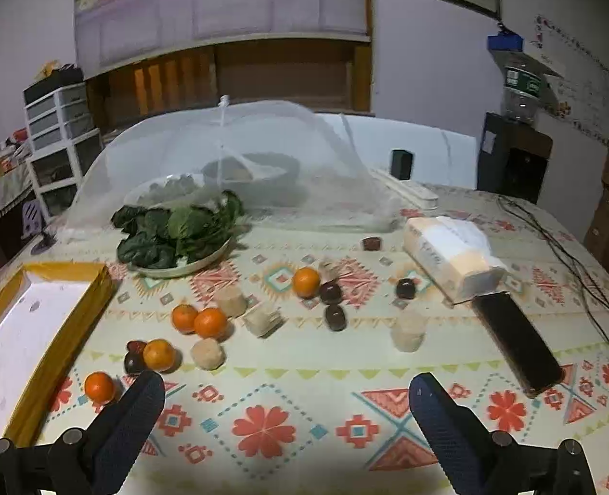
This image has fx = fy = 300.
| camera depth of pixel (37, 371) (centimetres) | 18.9 |
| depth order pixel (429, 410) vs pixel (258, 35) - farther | pixel (258, 35) |
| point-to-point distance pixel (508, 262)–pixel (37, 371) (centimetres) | 69.3 |
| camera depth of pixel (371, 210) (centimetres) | 47.9 |
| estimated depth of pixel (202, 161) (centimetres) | 59.3 |
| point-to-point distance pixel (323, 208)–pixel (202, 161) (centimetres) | 29.1 |
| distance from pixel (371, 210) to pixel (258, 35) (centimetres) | 116.9 |
